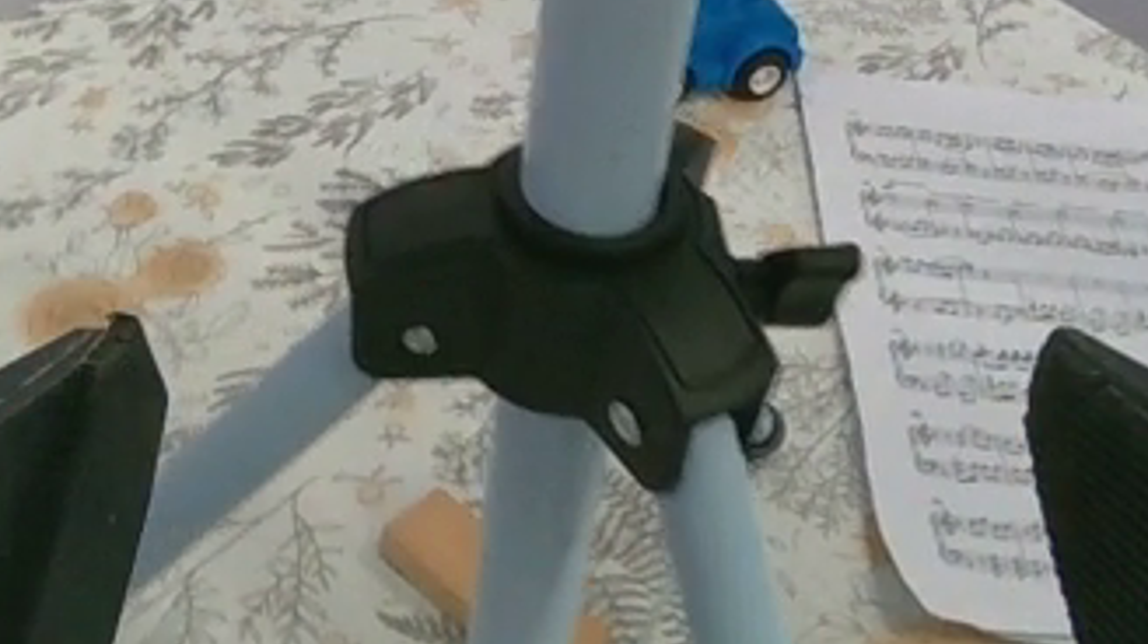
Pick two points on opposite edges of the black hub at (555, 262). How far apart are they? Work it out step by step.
Real span ≈ 5.8 cm
Opposite edges: (382, 192), (771, 350)
Span in the image = √((771 - 382)² + (350 - 192)²) = 420 px
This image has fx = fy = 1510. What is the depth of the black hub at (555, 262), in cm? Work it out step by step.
Distance from the camera = focal length · real span / span in the image = 1510 · 5.8 / 420 = 20.9 cm
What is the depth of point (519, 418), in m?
0.227
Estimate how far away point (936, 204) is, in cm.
63.7
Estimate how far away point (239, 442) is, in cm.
22.9
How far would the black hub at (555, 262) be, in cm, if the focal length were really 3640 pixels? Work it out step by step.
Distance from the camera = focal length · real span / span in the image = 3640 · 5.8 / 420 = 50.3 cm
